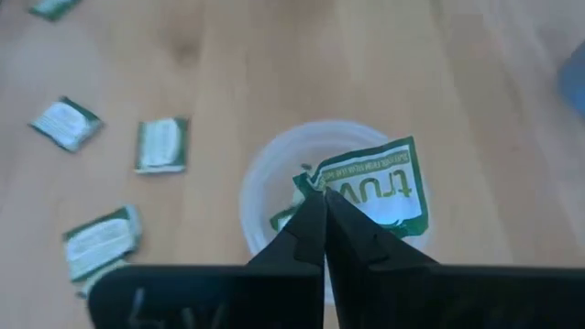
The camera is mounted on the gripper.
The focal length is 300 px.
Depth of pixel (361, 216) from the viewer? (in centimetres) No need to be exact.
8cm

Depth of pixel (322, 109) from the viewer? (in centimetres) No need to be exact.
26cm

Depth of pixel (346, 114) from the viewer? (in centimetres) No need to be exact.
25cm

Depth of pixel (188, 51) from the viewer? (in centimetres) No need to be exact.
29cm

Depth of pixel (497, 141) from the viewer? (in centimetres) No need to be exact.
24cm

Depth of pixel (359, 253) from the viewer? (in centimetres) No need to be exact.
6cm

